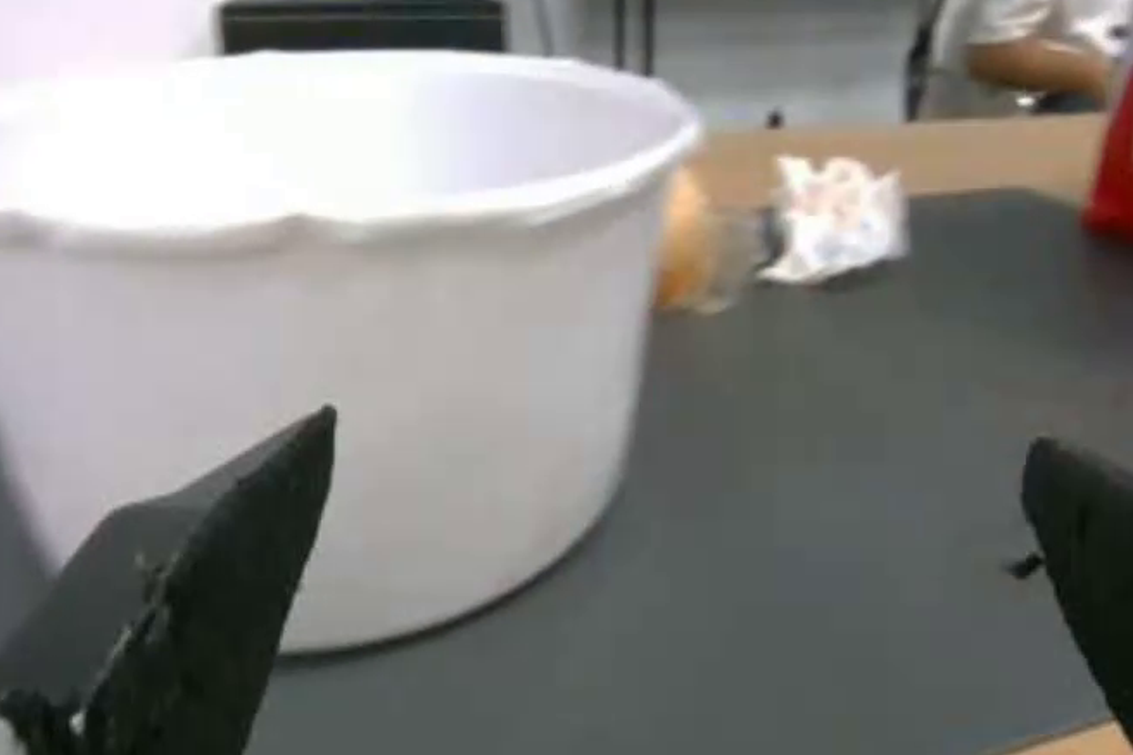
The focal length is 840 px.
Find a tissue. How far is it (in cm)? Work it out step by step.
Position in the image: (838, 211)
Opposite edges: (781, 219), (905, 223)
Size in the image = √((905 − 781)² + (223 − 219)²) = 124 px
Real size ≈ 6.8 cm
Depth = focal length × real size / size in the image = 840 × 6.8 / 124 = 46.1 cm
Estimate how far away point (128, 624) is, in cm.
7.8
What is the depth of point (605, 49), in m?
2.81
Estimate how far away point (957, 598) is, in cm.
24.2
